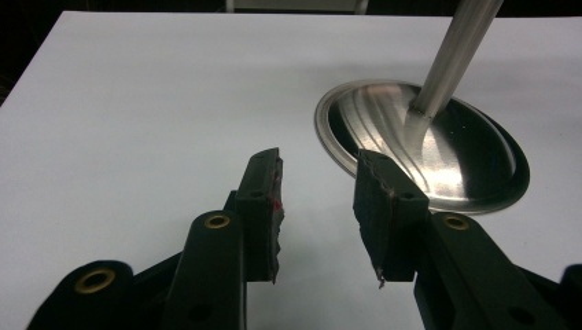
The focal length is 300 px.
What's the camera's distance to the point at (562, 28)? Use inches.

18.2

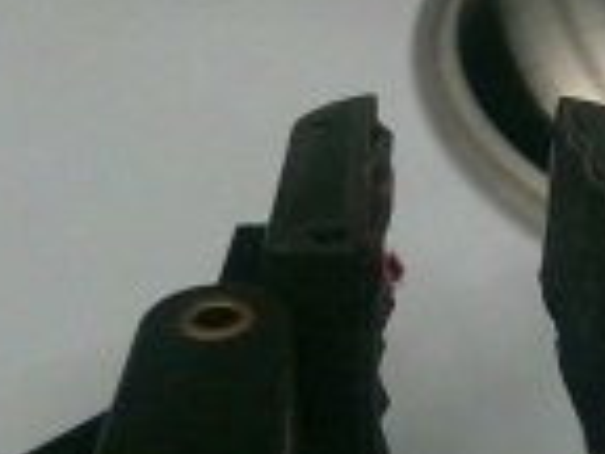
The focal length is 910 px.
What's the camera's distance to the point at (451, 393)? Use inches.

6.0

